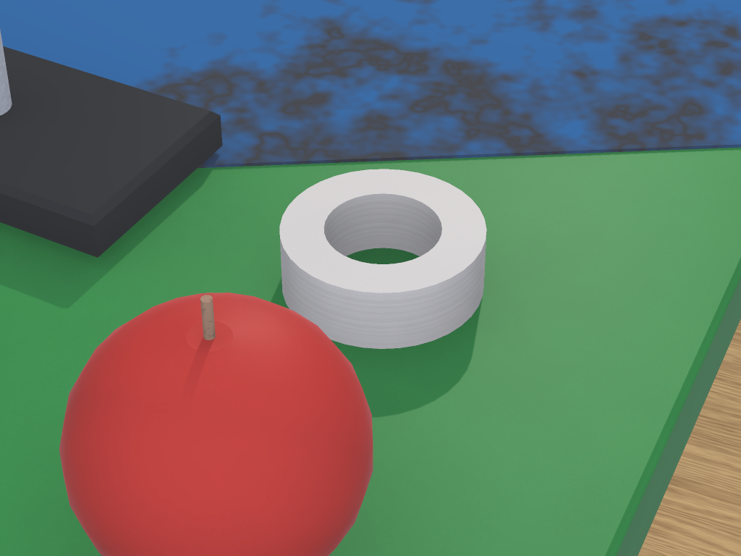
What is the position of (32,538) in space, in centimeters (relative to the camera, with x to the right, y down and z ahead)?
(-7.9, 6.1, 39.5)

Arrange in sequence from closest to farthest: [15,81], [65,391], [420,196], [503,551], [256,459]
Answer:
[256,459], [503,551], [65,391], [420,196], [15,81]

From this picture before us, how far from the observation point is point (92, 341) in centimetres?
45.1

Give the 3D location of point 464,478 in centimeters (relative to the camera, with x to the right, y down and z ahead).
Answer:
(2.3, 4.9, 41.0)

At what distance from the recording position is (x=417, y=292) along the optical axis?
1.437 feet

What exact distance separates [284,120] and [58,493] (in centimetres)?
16.9

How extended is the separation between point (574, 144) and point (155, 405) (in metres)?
0.218

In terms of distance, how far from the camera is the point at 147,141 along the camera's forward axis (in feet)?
1.630

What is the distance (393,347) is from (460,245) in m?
0.033

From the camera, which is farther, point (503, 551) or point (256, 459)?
point (503, 551)

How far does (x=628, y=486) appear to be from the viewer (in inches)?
16.07

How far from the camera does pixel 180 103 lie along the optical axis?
513 millimetres

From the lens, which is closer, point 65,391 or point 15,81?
point 65,391

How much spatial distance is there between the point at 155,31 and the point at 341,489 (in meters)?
0.265

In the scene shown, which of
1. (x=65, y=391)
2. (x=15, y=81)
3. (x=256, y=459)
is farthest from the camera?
(x=15, y=81)

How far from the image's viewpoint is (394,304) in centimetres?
43.9

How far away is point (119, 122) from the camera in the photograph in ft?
1.656

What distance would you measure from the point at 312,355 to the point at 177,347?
0.093ft

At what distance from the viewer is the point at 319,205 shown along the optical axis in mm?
467

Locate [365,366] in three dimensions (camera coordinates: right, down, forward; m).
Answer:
(-0.001, 0.023, 0.443)

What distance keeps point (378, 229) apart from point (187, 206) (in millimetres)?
60

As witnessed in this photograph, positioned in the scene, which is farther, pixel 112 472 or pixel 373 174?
pixel 373 174

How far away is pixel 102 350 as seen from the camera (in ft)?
1.194
